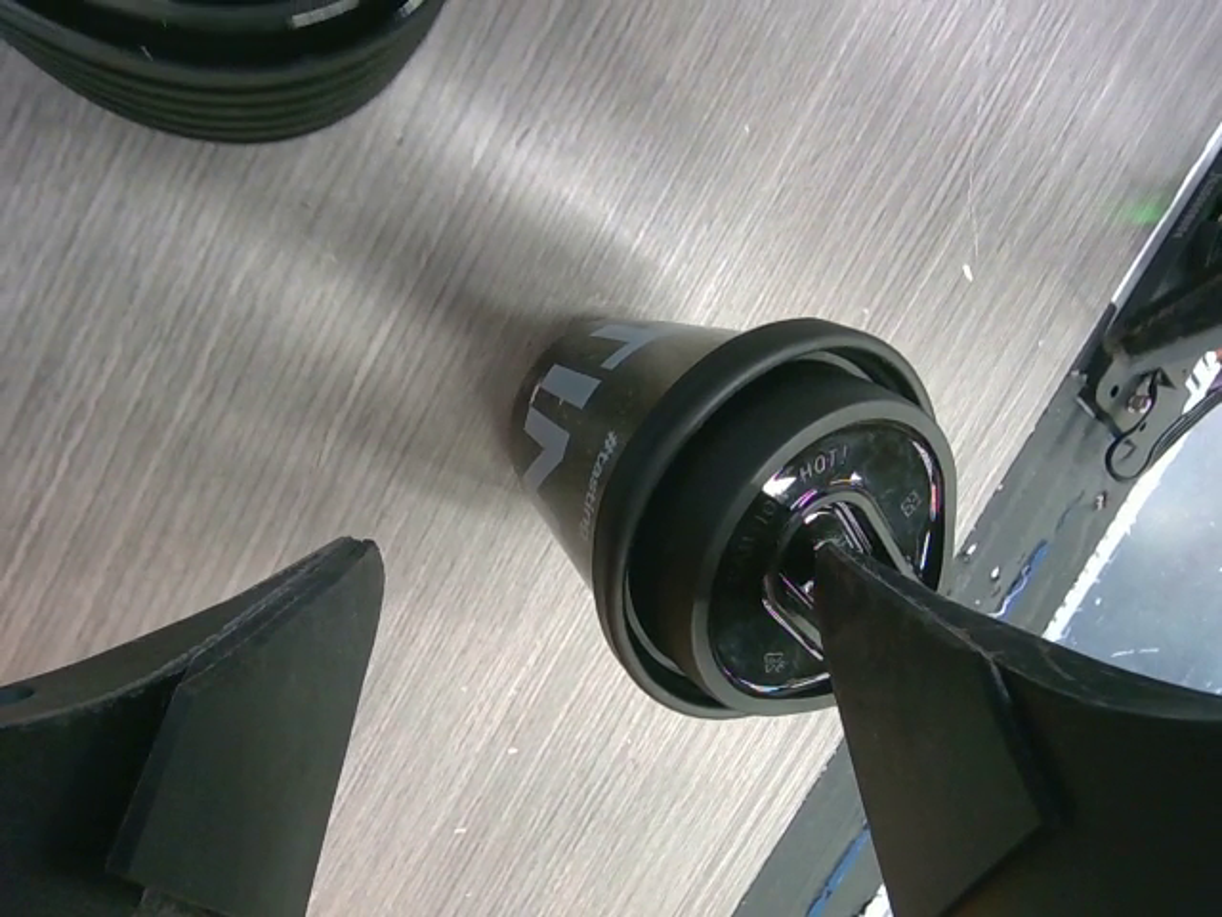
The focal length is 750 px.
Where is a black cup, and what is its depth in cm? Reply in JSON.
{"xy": [690, 457], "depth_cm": 13.5}
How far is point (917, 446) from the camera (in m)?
0.148
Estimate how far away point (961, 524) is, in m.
0.349
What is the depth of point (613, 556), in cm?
13.8
